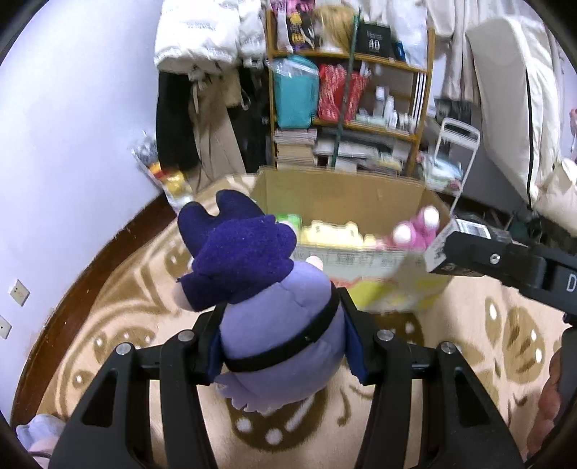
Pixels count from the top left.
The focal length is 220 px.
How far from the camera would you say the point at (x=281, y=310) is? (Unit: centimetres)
Around 7.7 centimetres.
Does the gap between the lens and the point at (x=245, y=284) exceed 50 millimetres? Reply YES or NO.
YES.
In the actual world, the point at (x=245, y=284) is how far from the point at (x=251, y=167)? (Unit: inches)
Around 43.2 inches.
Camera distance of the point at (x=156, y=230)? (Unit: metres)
Around 1.099 metres.
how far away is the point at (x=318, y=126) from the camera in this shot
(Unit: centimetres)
Around 93.1 centimetres.
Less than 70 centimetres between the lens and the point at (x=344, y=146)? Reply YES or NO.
NO.
